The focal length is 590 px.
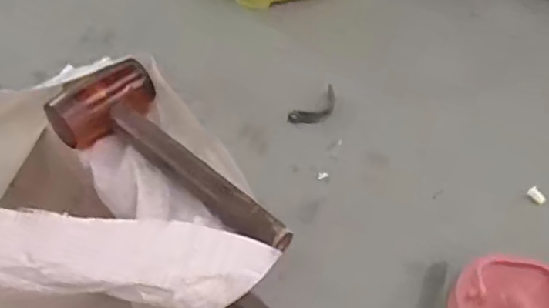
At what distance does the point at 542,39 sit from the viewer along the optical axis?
0.76 m

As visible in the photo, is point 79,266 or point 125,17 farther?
point 125,17

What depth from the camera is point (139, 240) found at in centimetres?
45.1

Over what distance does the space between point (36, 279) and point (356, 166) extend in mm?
300

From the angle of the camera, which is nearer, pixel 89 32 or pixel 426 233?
pixel 426 233

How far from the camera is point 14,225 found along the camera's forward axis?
17.47 inches

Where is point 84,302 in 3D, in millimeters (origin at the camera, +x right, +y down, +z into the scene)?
(-196, 153, 605)

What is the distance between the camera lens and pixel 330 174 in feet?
1.84

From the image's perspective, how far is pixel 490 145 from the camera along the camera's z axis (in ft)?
1.89

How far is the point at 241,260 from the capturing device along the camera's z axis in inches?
18.11

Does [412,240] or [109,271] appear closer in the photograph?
[109,271]

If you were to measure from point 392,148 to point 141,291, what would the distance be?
280 millimetres

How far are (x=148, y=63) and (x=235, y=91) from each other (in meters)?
0.10

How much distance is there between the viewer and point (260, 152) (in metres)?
0.58

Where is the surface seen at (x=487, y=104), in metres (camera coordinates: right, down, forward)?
(0.226, -0.053, 0.622)

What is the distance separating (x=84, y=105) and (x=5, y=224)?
0.16m

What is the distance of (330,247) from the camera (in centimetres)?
49.9

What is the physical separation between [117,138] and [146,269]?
19.0 cm

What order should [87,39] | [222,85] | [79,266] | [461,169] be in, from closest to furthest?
1. [79,266]
2. [461,169]
3. [222,85]
4. [87,39]

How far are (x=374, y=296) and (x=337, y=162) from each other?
0.15 m

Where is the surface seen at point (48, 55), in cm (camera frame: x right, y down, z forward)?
(-27.3, -12.0, 70.7)

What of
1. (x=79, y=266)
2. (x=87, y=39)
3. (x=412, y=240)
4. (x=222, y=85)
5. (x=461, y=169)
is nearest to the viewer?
(x=79, y=266)

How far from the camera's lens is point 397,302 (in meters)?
0.46
